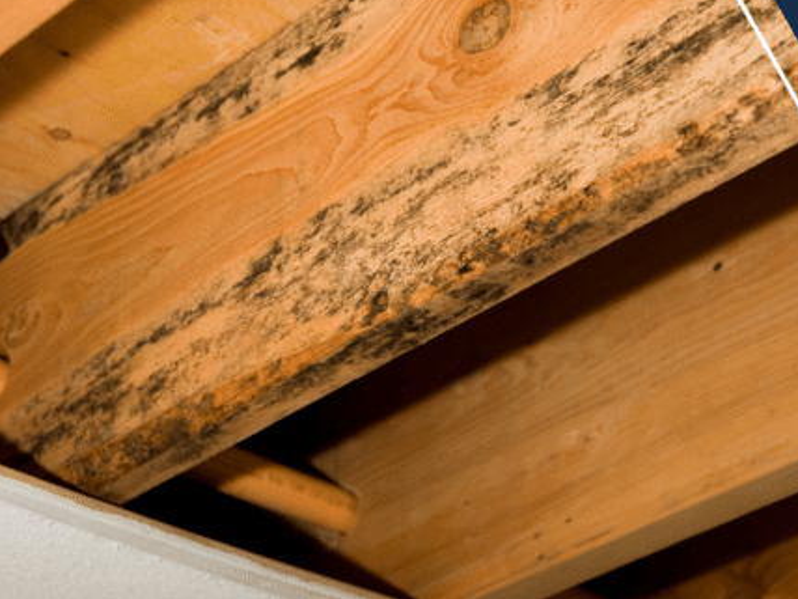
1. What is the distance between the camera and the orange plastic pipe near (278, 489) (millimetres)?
998
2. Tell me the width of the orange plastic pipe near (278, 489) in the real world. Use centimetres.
2.9
